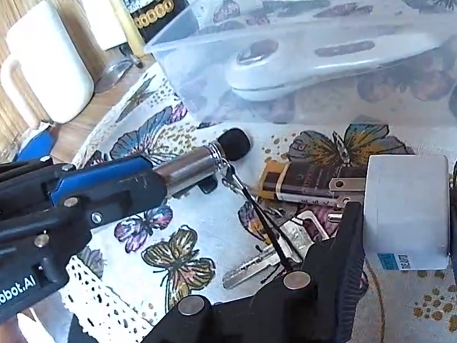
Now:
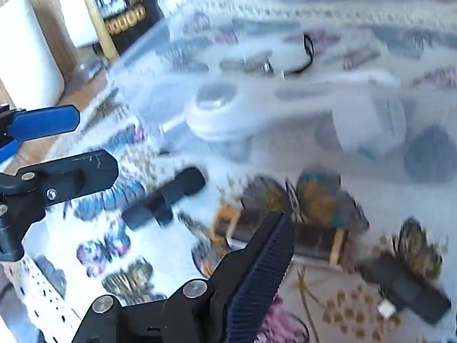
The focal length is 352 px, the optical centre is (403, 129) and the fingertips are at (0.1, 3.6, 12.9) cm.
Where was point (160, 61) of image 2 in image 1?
[195, 33]
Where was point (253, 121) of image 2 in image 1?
[296, 76]
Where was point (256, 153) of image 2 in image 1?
[300, 112]
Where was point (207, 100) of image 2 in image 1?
[248, 57]
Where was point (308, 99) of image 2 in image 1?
[349, 54]
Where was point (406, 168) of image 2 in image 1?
[452, 110]
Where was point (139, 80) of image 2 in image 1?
[175, 45]
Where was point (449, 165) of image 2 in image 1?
out of view
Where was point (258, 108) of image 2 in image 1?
[300, 64]
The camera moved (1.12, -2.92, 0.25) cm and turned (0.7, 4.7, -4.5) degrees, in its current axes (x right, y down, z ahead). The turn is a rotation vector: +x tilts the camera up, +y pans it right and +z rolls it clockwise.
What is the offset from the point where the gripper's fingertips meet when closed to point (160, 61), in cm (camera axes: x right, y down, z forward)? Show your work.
Match in image 1: (195, 33)
Lens distortion: too large to triangulate
Depth ≈ 21.9 cm
Right of the camera ≈ -18.7 cm
Down from the camera ≈ -5.2 cm
From the fingertips = (right, down, depth) − fingertips = (-18.7, -5.2, 21.9) − (0.1, 3.6, 12.9) = (-18.8, -8.8, 9.0) cm
If I closed now, would that point be between the fingertips? no
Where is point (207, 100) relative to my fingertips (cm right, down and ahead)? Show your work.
Match in image 1: (248, 57)
Lens distortion: too large to triangulate
Depth ≈ 17.1 cm
Right of the camera ≈ -10.8 cm
Down from the camera ≈ -1.6 cm
From the fingertips = (right, down, depth) − fingertips = (-10.8, -1.6, 17.1) − (0.1, 3.6, 12.9) = (-10.9, -5.2, 4.2) cm
If I closed now, would that point be between the fingertips? no
